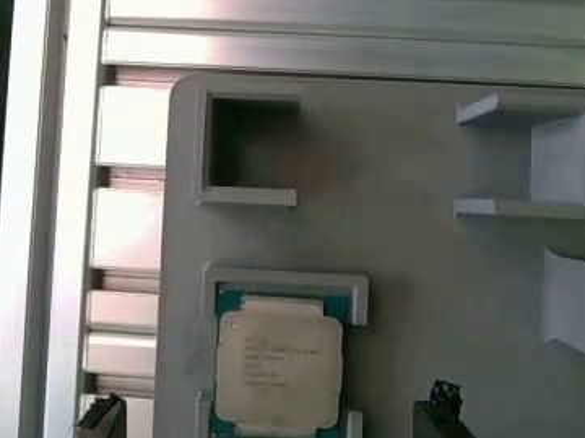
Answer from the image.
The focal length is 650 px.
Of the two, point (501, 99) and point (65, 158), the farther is point (65, 158).
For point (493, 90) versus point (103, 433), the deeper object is point (493, 90).
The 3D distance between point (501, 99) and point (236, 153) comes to 9 centimeters.
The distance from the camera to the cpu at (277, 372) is 23 centimeters.
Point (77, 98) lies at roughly 24 centimeters from the camera.
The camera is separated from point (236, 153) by 24 centimeters.
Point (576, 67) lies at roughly 25 centimeters from the camera.
